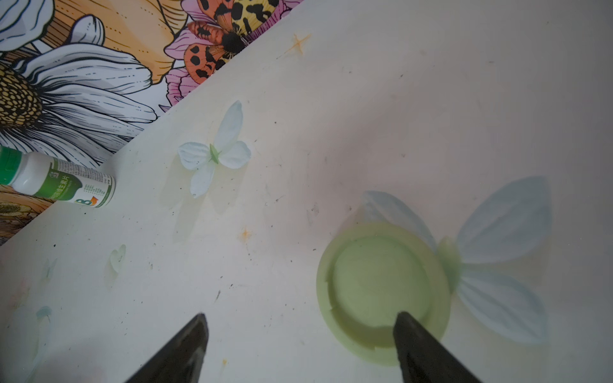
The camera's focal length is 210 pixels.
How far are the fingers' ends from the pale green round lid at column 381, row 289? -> 72 mm
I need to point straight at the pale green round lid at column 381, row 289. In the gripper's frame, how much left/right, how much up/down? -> right: 53 mm; down: 26 mm
